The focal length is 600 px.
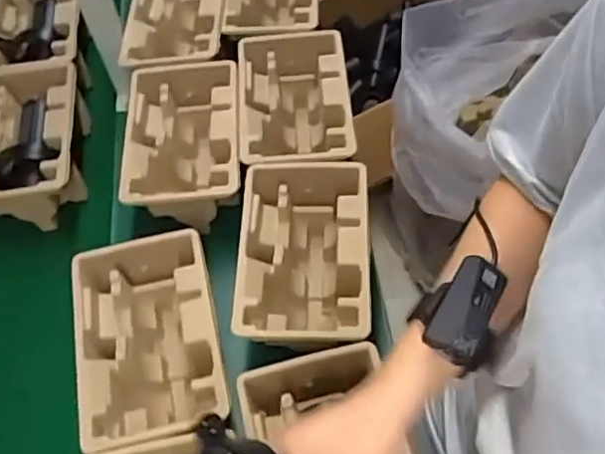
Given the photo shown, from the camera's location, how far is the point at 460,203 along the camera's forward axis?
3.600ft

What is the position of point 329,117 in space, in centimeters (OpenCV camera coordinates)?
(3.5, -14.1, 77.9)

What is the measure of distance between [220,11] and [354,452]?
26.75 inches

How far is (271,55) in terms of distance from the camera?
827mm

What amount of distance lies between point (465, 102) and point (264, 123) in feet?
1.755

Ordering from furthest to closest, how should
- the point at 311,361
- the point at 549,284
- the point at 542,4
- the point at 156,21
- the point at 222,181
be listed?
the point at 542,4
the point at 156,21
the point at 222,181
the point at 311,361
the point at 549,284

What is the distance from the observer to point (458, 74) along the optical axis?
1242 millimetres

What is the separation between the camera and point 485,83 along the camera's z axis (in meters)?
1.221

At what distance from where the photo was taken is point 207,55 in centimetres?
82.4

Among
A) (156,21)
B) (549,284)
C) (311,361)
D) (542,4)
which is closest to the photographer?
(549,284)

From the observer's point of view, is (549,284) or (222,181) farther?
(222,181)

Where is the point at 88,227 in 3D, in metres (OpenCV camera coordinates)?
(-0.322, 0.001, 0.896)

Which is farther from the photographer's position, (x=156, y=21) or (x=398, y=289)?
(x=398, y=289)

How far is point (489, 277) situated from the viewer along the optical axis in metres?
0.394

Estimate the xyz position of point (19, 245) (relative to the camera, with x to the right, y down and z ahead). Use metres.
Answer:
(-0.403, 0.027, 0.849)

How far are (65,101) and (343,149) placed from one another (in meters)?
0.388

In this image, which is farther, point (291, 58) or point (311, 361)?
point (291, 58)

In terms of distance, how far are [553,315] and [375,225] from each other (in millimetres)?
1215

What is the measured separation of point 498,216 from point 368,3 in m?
1.269

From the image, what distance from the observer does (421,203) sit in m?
1.193

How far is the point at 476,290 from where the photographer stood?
0.386 metres

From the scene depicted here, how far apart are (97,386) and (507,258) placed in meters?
0.420

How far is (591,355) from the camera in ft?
0.918
